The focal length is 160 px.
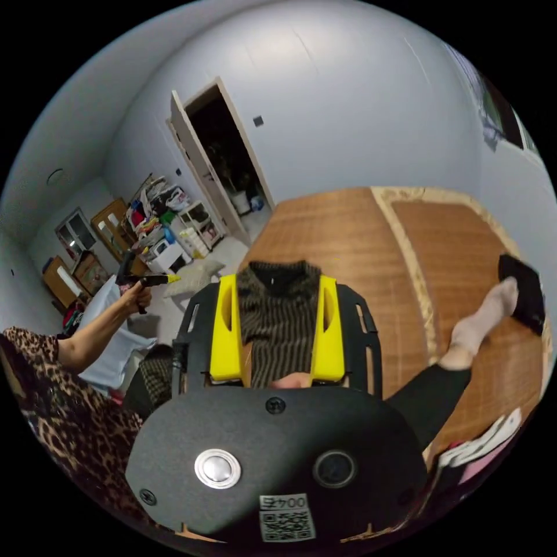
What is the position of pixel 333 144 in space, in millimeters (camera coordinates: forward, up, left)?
(1249, 1398, -550)

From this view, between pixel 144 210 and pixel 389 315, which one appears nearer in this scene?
pixel 389 315

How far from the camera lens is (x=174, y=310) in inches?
75.88

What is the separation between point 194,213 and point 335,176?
2133 mm

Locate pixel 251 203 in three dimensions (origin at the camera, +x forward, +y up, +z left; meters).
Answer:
(3.271, 1.706, 0.613)

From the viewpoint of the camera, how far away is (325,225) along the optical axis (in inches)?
34.28

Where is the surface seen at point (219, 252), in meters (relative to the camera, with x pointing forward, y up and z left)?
(2.533, 0.501, 0.995)

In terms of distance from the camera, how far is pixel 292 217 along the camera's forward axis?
1074mm

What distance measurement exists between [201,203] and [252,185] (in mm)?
1365

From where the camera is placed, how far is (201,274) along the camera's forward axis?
108.6 cm

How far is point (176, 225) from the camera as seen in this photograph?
2.243m

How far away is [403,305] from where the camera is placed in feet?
1.388

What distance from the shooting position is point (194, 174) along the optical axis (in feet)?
6.508

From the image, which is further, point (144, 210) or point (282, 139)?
point (144, 210)

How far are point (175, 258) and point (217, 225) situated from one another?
90.4cm

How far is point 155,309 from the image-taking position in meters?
2.125

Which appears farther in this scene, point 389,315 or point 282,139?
point 282,139

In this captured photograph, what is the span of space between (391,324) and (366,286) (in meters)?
0.162

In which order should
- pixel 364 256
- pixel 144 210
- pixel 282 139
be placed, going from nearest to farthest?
pixel 364 256
pixel 282 139
pixel 144 210

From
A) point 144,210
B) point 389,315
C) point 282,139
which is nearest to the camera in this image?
point 389,315

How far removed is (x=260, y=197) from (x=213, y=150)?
1405 mm

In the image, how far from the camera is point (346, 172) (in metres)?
1.417

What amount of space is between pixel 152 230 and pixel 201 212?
2.831 ft
